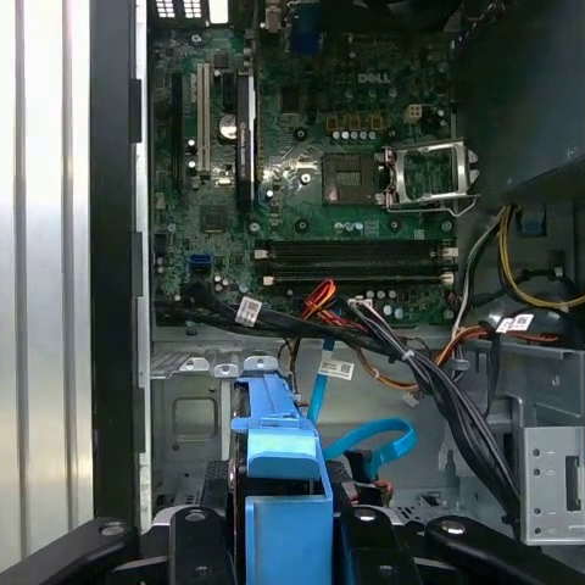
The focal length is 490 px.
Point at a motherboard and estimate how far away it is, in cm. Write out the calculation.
Pixel: (272, 134)
Opposite edges: (303, 53), (303, 296)
Size in pixels = 296 − 53 = 243 px
Actual size ≈ 20.1 cm
Depth = focal length × actual size / size in pixels = 490 × 20.1 / 243 = 40.5 cm
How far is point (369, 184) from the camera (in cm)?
39.1
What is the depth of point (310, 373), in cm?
40.3
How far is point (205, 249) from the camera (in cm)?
38.9
